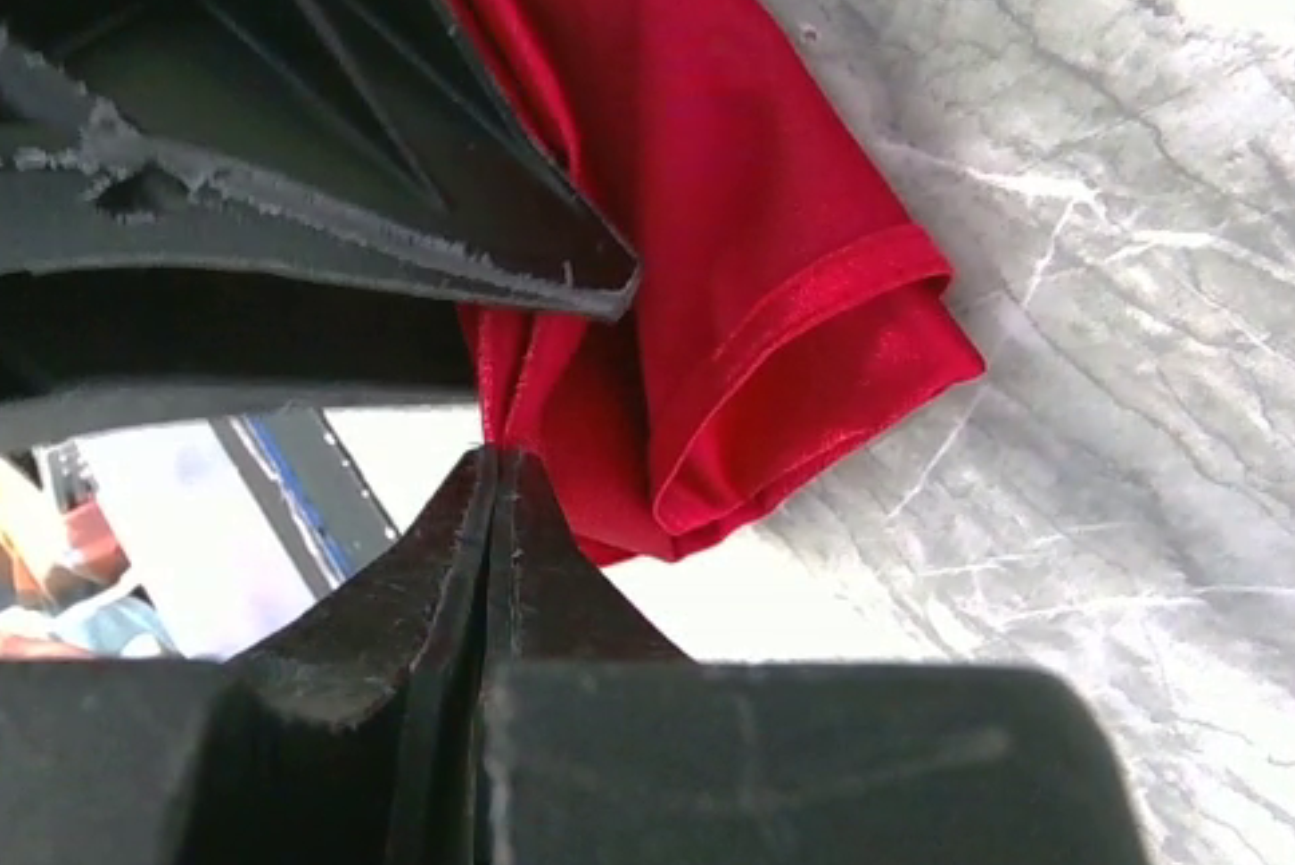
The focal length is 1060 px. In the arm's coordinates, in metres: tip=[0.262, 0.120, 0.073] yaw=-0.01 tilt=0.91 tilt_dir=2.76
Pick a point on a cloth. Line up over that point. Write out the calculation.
Cloth: pixel (787, 333)
Going straight down, the gripper lands at: (668, 389)
Offset right in the picture ≈ 0.019 m
Offset up in the picture ≈ 0.019 m
Picture right, in the arm's axes = (cos(yaw), sin(yaw)) = (cos(-0.01), sin(-0.01)) = (1.000, -0.010)
Picture up, in the arm's axes = (-sin(yaw), cos(yaw)) = (0.010, 1.000)
Move = offset right × picture right + offset up × picture up = 0.019 × (1.000, -0.010) + 0.019 × (0.010, 1.000) = (0.019, 0.019) m
Goal = tip + move = (0.262, 0.120) + (0.019, 0.019) = (0.281, 0.139) m
Distance to move = √(0.019² + 0.019²) = 0.027 m
Lined up before moving (within 0.02 m)? 0.027 ≥ 0.02, so no
